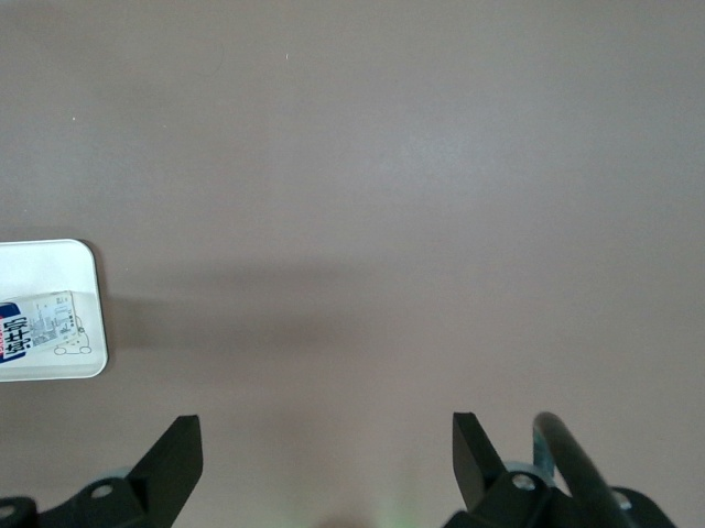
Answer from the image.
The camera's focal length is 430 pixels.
I want the one farther from the camera, the spot at pixel (638, 263) or the spot at pixel (466, 501).
A: the spot at pixel (466, 501)
B: the spot at pixel (638, 263)
Answer:
B
Estimate how far from the lens the spot at pixel (277, 296) is.
A: 25.8 inches
B: 14.8 inches
C: 78.4 inches
D: 45.0 inches
Answer:
A
Give me the range from the camera to the spot at pixel (353, 107).
A: 24.2 inches
B: 45.1 inches
Answer:
A
For this image, determine the depth of the spot at pixel (213, 372).
A: 13.1 inches
B: 26.6 inches
Answer:
B
The spot at pixel (387, 90) — depth?
A: 24.0 inches
B: 13.5 inches
Answer:
A
From where this photo was taken, how far away is the spot at pixel (243, 266)?
A: 25.6 inches
B: 45.6 inches
Answer:
A
